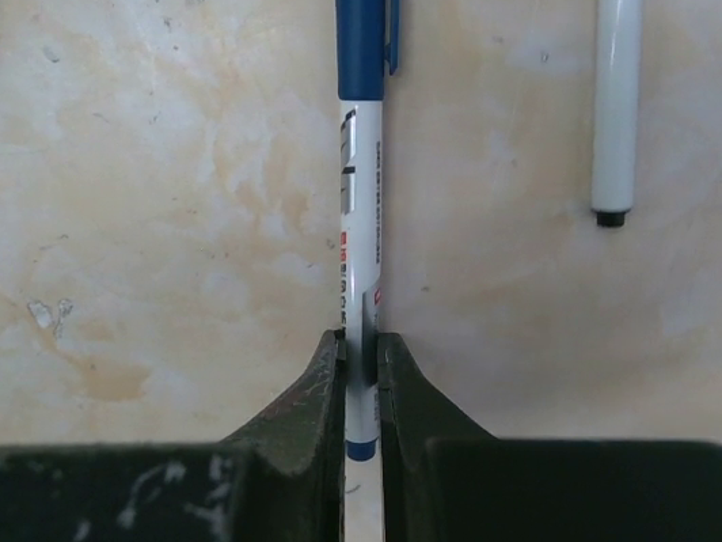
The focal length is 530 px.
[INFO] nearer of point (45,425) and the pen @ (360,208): the pen @ (360,208)
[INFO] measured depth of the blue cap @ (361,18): 12 cm
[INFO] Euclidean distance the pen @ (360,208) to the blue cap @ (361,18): 4 cm
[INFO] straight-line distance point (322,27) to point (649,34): 8 cm
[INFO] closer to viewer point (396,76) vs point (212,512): point (212,512)
